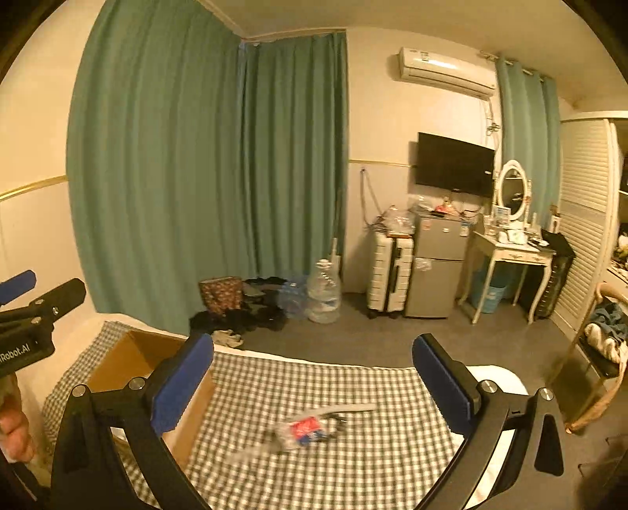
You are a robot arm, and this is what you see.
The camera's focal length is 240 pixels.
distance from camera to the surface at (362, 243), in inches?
approximately 80.1 in

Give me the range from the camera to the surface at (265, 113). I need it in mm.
approximately 1814 mm

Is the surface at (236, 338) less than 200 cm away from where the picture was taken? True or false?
true

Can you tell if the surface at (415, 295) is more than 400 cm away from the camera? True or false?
false

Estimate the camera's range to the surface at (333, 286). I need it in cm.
approximately 164.9 cm

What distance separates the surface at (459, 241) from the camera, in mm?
approximately 1492 mm

